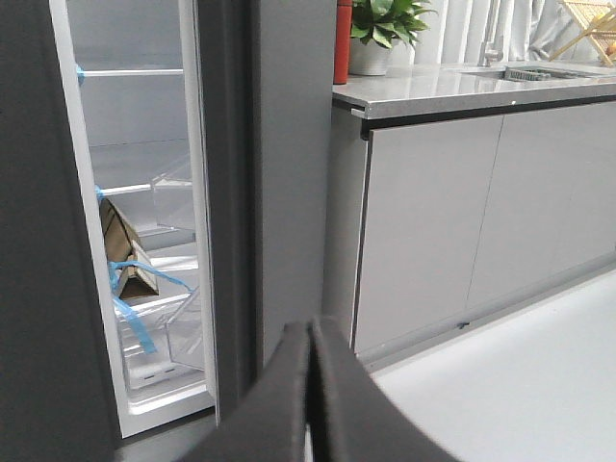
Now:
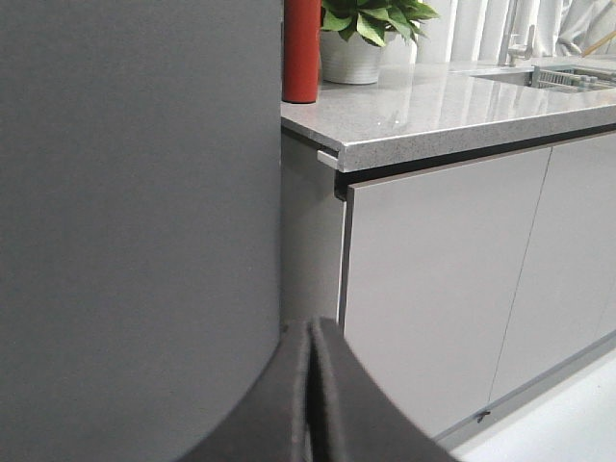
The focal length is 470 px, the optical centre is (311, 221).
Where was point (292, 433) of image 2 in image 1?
on the gripper
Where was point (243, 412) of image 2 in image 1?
on the gripper
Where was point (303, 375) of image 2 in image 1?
on the gripper
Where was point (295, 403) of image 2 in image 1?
on the gripper
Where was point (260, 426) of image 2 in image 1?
on the gripper
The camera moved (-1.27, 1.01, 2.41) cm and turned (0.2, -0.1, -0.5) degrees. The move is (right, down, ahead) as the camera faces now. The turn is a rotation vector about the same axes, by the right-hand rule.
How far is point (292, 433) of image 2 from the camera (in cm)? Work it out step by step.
Same point in image 1: it moves with the camera, so can't triangulate
Estimated depth ≈ 6.9 cm
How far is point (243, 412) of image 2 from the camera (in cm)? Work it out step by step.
Same point in image 1: it moves with the camera, so can't triangulate
Estimated depth ≈ 7.5 cm
